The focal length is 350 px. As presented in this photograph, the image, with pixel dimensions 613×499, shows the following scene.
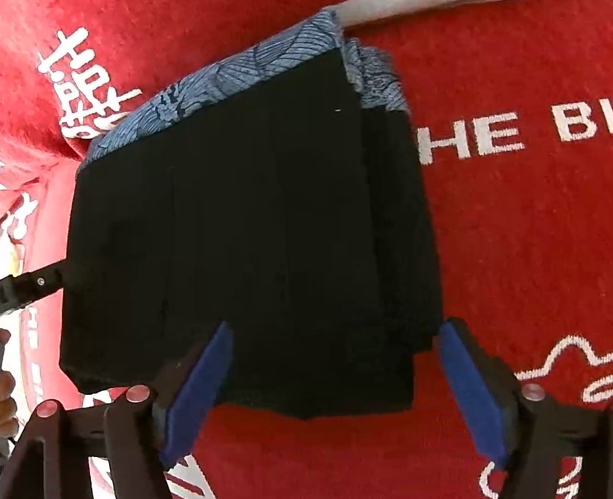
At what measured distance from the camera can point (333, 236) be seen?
0.14 meters

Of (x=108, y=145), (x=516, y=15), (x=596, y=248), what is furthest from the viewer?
(x=108, y=145)

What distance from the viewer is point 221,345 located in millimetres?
106

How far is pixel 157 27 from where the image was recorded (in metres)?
0.22

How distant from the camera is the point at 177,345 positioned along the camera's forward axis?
0.18 meters

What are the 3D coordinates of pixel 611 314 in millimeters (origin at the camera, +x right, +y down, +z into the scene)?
(157, 37, 124)

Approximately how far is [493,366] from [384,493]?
5.67 inches

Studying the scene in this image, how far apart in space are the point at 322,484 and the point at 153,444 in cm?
16.7

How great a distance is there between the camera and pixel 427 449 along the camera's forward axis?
0.525ft

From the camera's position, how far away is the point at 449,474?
5.94 inches

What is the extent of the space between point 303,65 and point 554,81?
158mm

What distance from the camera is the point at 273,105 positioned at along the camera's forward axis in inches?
6.30

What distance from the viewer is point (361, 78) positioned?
0.518 feet

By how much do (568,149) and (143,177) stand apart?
264 millimetres

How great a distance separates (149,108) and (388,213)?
6.97 inches

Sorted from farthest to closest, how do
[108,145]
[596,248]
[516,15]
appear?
[108,145] → [516,15] → [596,248]

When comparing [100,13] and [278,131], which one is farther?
[100,13]

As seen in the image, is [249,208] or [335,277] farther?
[249,208]

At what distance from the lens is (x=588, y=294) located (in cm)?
13.3

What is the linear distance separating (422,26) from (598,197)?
169 millimetres

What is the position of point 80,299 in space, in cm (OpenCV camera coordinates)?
(-17.6, 4.0, 22.4)

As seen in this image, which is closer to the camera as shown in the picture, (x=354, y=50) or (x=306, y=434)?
(x=354, y=50)

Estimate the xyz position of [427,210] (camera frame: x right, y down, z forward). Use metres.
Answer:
(0.058, -0.018, 0.157)
